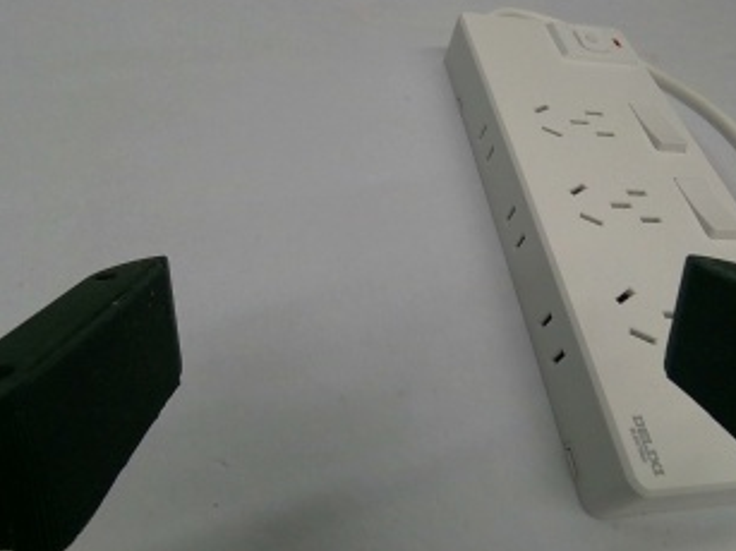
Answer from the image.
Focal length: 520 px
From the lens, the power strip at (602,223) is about 173 mm away.
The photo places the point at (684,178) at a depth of 191 mm.
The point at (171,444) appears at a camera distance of 141 mm.
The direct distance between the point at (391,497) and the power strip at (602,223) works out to 111 mm.
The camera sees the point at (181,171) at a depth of 193 mm.
